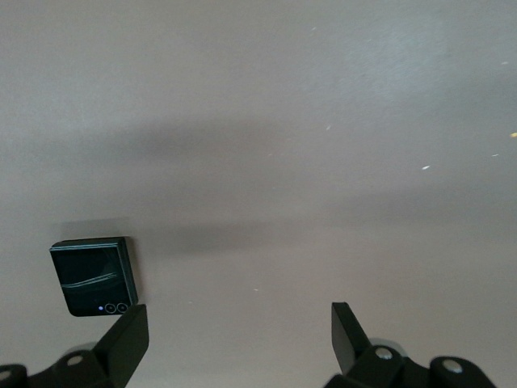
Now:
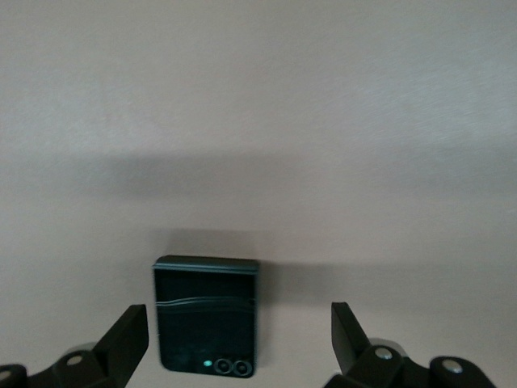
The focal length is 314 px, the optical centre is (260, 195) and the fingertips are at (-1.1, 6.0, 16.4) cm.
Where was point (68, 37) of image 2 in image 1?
out of view
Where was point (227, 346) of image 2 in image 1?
[110, 295]
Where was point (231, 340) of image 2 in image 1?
[112, 291]
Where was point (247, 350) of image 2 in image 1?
[124, 296]
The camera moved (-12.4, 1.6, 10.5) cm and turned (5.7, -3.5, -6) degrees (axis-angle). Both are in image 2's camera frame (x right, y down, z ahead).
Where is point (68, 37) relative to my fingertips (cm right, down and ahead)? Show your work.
In image 1: out of view, so can't triangulate
Estimated depth ≈ 20.1 cm
Right of the camera ≈ -12.5 cm
Down from the camera ≈ -10.2 cm
From the fingertips = (right, down, depth) − fingertips = (-12.5, -10.2, 20.1) − (-1.1, 6.0, 16.4) = (-11.4, -16.2, 3.7) cm
Would the fingertips close on that exact spot? no
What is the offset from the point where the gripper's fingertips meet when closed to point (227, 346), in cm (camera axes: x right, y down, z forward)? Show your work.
In image 1: (110, 295)
Lens distortion: small
With the camera's turn undone = (110, 295) rotated by (-5.7, 3.5, 6) degrees = (117, 312)
Parallax in x = 117 − 227 = -110 px
Pixels from centre = 117 − 260 = -143 px
Depth = (focal length × move right − pixels from centre × move ahead) / parallax = (314 × (-12.4) − (-143) × 10.5) / (-110) = (-3893.6 − (-1501.5)) / (-110) = -2392.1 / (-110) = 21.7 cm
Right of the camera = (x − centre x) × depth / focal length = (227 − 260) × 21.7 / 314 = -2.3 cm
Down from the camera = (y − centre y) × depth / focal length = (346 − 195) × 21.7 / 314 = 10.4 cm
From the fingertips = (right, down, depth) − fingertips = (-2.3, 10.4, 21.7) − (-1.1, 6.0, 16.4) = (-1.2, 4.4, 5.3) cm
Would the fingertips close on that exact spot? no
